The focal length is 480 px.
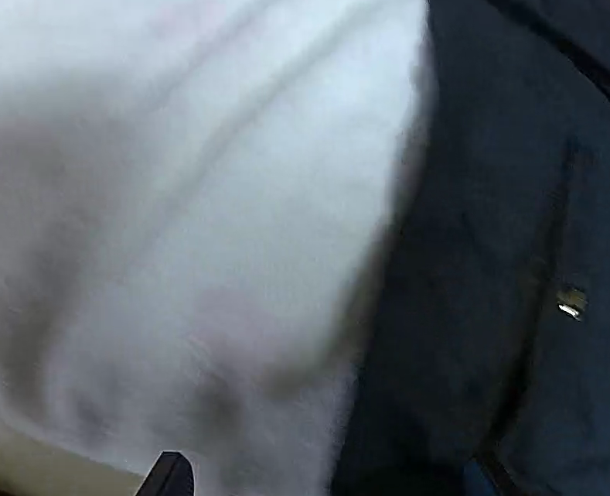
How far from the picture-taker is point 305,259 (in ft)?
0.566

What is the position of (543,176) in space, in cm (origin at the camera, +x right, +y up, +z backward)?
(11.1, 3.7, -20.2)

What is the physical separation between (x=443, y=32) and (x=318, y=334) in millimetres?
182

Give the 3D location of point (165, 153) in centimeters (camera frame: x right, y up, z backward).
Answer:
(-5.2, 3.6, -17.0)

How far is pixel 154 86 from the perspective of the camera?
181mm

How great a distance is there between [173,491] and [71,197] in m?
0.109

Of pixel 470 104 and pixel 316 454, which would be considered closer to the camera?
pixel 316 454

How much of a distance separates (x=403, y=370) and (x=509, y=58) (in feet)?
0.611

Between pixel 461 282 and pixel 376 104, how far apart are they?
0.091m

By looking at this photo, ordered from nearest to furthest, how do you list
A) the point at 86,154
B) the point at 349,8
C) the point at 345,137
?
the point at 86,154
the point at 345,137
the point at 349,8

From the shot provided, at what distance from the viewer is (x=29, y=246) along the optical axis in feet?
0.472

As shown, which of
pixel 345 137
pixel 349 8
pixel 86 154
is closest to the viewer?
pixel 86 154

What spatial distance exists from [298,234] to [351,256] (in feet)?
0.071

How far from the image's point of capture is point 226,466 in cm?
14.4

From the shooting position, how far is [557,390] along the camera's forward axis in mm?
163

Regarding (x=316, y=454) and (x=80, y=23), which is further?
(x=80, y=23)

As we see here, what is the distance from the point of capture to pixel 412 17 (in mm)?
249

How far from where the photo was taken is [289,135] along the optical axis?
0.189m

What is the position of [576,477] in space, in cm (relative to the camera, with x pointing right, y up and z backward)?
(11.1, -8.9, -15.2)

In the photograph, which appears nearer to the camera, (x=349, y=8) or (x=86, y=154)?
(x=86, y=154)

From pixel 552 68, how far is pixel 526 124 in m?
0.072

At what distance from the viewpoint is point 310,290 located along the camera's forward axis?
17.0 centimetres

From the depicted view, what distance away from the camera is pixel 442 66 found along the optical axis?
8.73 inches
